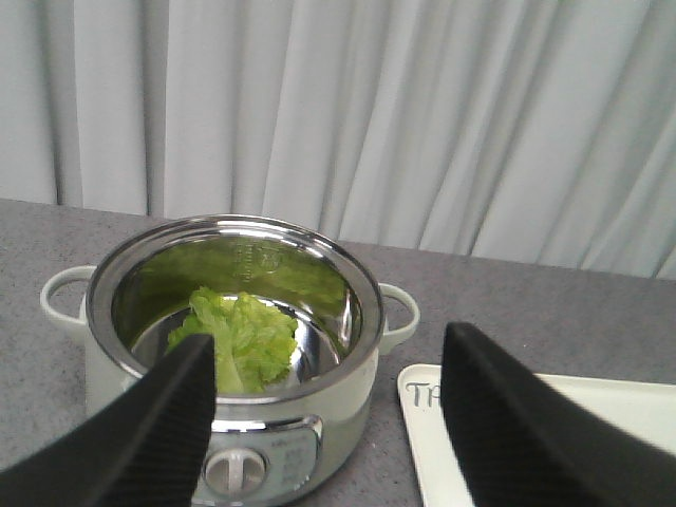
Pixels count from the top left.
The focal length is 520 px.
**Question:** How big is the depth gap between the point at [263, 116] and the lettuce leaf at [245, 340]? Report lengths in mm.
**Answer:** It's 251 mm deeper.

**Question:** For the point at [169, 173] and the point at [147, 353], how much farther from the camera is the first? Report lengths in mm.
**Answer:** My estimate is 266 mm.

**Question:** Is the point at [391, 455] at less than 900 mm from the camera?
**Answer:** Yes.

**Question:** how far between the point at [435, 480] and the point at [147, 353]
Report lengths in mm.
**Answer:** Just about 271 mm.

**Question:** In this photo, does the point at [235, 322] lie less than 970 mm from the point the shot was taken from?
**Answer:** Yes.

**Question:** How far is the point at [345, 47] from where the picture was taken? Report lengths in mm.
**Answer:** It's roughly 679 mm from the lens.

